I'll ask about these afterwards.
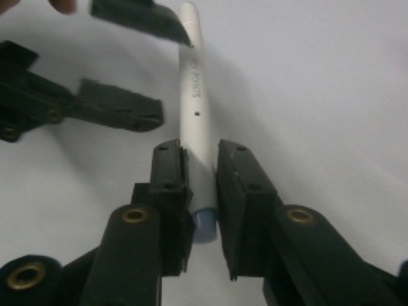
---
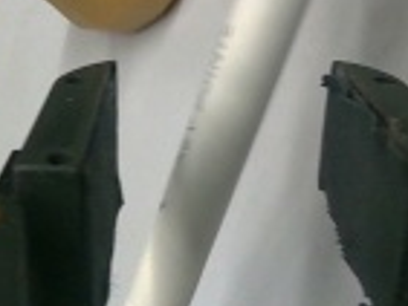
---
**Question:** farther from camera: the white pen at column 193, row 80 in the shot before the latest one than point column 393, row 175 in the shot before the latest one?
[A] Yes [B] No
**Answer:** B

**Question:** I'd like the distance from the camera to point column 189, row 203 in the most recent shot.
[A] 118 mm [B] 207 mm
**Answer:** A

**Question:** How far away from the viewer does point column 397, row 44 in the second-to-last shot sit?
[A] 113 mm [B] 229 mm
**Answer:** B

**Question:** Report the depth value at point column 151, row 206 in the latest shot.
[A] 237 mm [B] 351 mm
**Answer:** A

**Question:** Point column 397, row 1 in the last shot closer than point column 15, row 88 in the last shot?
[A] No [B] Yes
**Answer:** B

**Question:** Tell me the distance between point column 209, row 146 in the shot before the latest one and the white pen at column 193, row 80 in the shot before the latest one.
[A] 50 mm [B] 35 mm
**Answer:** B

